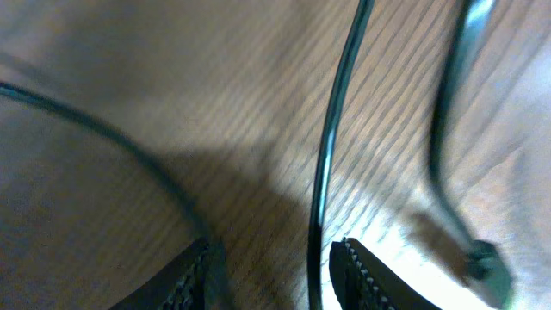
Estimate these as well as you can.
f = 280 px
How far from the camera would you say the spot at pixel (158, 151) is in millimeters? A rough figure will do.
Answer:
109
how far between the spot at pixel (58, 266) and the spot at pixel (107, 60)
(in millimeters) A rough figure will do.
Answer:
80
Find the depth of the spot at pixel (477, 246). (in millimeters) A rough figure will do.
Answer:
116
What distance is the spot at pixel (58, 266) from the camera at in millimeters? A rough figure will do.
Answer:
100
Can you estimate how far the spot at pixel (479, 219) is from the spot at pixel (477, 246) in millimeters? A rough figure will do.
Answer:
12
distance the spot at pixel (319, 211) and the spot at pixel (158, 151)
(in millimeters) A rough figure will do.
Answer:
68
